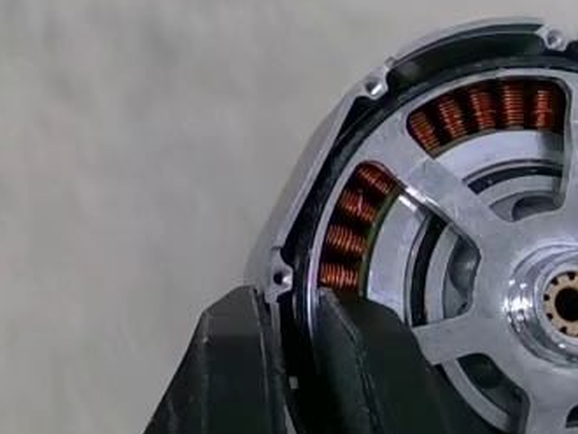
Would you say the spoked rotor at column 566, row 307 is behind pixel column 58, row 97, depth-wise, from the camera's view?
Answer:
no
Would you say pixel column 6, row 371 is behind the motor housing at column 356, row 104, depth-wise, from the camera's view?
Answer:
yes
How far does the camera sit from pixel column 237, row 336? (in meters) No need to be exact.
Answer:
Somewhere near 0.08 meters.
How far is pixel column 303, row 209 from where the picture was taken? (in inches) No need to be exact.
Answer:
4 inches or so.
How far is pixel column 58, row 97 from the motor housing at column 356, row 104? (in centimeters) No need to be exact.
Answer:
Around 11 centimeters, point to point.
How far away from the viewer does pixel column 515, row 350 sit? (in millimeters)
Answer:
Looks like 100 millimeters.
